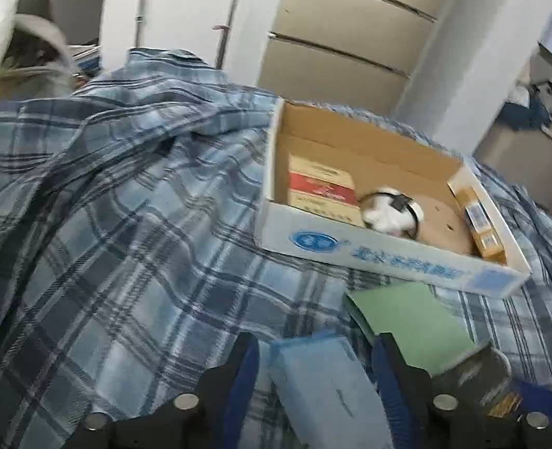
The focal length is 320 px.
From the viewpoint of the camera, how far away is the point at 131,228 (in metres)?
0.206

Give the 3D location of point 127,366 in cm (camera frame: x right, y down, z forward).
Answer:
(-7.0, 6.2, 12.6)

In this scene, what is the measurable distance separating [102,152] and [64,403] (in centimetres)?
18.0

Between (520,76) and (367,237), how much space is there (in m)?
1.448

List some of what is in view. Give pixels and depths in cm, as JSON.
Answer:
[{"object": "blue pack", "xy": [334, 406], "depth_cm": 12.3}]

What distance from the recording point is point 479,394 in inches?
4.30

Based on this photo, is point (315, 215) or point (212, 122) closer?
point (315, 215)

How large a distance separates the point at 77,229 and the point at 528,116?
1575 millimetres

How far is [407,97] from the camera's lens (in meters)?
1.515

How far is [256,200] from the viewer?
25.6 centimetres

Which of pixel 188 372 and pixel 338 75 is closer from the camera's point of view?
pixel 188 372

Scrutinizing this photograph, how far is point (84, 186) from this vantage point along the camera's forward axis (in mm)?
200

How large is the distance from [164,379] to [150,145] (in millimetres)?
187

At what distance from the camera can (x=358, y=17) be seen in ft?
2.903

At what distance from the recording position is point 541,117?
102.0 centimetres

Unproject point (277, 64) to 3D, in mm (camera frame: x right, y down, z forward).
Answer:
(-9, -559, 1023)

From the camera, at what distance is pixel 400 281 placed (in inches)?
8.82

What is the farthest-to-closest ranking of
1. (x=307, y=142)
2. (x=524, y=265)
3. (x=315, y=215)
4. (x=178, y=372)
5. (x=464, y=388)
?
(x=307, y=142) → (x=524, y=265) → (x=315, y=215) → (x=178, y=372) → (x=464, y=388)
